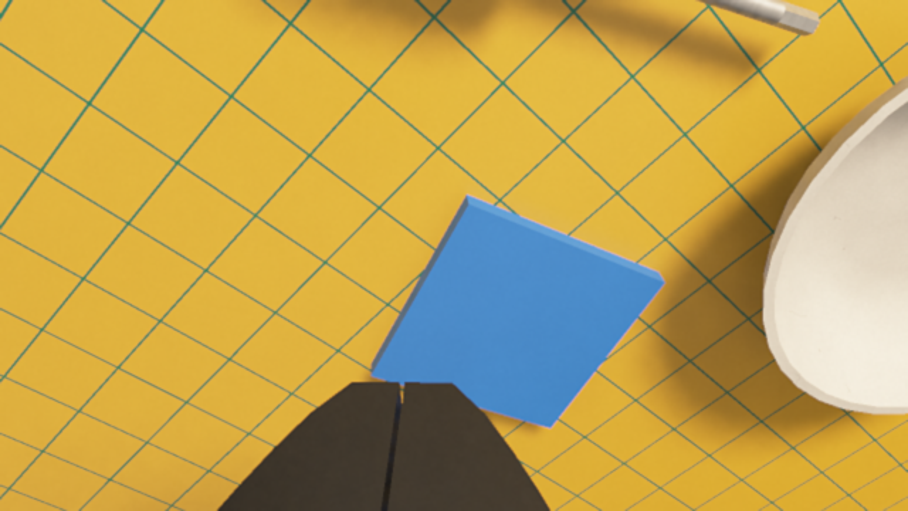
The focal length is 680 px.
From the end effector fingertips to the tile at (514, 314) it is 0.106 m.
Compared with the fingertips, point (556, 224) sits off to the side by 0.035 m to the right.
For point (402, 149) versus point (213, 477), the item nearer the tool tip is point (402, 149).
